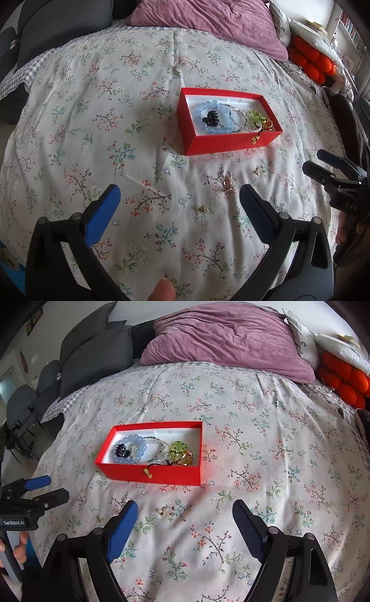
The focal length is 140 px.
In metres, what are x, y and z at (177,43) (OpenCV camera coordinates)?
(-0.004, -0.285, 0.325)

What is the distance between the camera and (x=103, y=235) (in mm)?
138

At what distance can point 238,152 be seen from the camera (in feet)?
0.77

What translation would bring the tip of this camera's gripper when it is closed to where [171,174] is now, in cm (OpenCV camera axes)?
(-1.0, 0.5, 6.1)

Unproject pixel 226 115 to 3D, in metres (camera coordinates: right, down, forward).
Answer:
(0.077, -0.049, 0.219)

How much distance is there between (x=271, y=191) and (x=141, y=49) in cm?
43.9

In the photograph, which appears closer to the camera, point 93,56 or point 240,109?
point 240,109

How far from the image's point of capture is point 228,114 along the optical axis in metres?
0.21

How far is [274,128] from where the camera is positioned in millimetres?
225

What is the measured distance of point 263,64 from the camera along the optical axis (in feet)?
1.24

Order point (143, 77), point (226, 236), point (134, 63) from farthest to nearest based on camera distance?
point (134, 63), point (143, 77), point (226, 236)

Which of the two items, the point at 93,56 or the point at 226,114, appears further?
the point at 93,56

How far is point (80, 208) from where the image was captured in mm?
148

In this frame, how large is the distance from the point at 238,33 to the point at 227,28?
59 mm

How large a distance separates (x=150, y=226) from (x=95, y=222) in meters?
0.11

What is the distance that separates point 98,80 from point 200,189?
31.4 cm

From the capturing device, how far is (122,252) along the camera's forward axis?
131 mm

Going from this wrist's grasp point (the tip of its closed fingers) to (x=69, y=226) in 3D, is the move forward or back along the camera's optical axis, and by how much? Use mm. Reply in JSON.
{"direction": "back", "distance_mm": 81}

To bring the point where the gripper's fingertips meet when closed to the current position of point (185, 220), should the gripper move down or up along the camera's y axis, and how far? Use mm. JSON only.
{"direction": "down", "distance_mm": 63}

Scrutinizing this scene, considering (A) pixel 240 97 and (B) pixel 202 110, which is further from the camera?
(A) pixel 240 97

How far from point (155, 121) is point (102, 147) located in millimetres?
95

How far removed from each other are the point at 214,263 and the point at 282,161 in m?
0.23

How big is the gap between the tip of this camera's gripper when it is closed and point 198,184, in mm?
75

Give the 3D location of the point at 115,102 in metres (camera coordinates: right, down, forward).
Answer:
(-0.120, -0.081, 0.240)

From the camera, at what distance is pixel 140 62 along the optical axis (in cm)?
30.3

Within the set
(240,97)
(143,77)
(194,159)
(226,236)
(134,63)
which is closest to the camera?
(226,236)

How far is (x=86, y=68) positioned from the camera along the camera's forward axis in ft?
0.96
